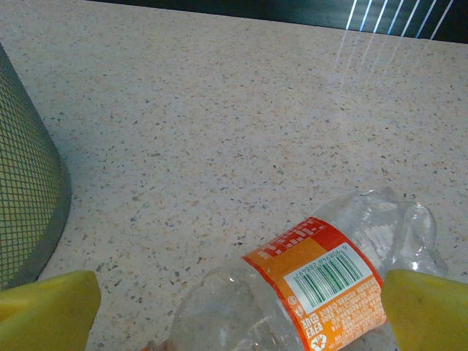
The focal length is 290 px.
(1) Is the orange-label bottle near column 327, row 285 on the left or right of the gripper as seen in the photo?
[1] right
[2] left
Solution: 1
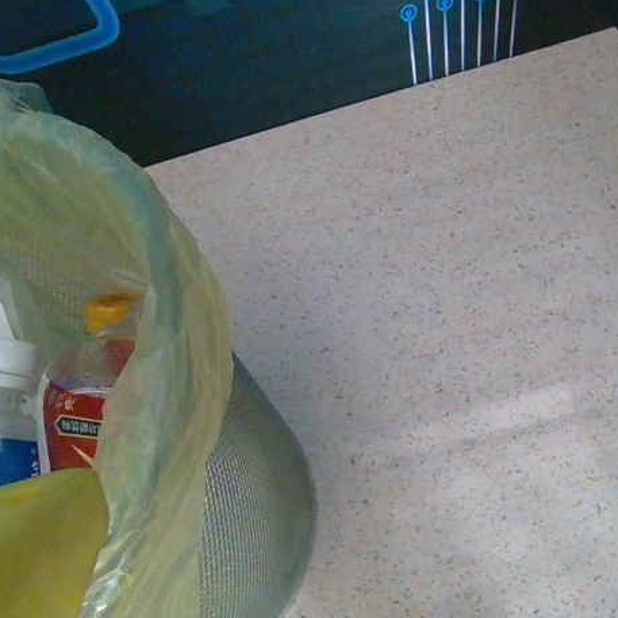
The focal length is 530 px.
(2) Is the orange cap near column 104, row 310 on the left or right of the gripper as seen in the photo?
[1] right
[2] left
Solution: 2
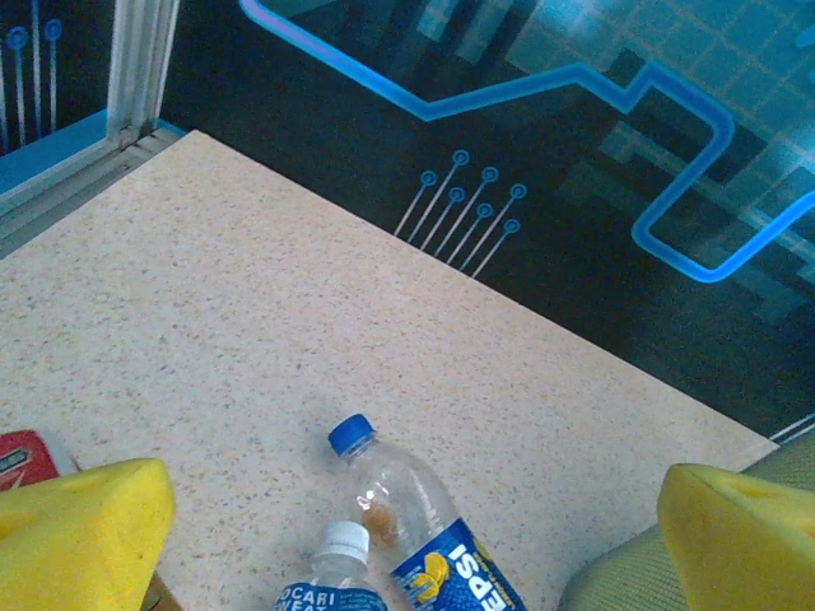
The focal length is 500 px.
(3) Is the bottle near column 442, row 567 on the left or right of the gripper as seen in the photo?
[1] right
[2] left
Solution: 1
